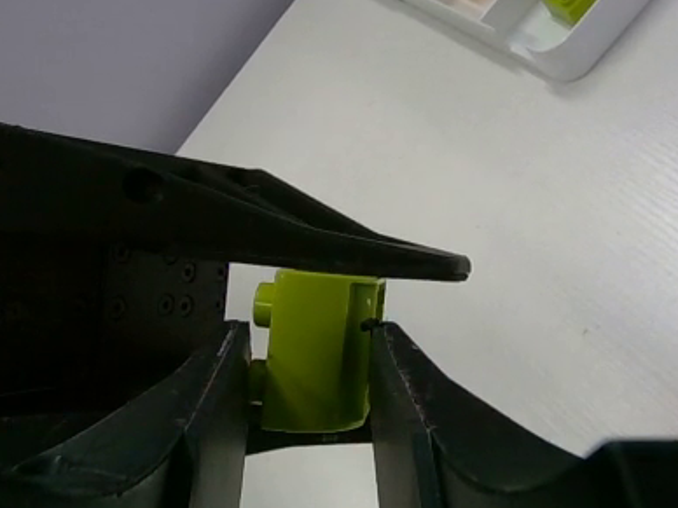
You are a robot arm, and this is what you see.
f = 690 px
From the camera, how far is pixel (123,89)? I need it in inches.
approx. 29.1 inches
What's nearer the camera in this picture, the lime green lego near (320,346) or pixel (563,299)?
the lime green lego near (320,346)
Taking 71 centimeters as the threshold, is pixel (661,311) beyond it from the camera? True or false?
false
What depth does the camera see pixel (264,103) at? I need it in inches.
approx. 27.1 inches
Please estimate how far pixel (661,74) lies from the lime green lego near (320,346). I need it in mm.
approx. 365 millimeters
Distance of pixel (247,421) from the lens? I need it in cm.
approx. 9.0 centimeters
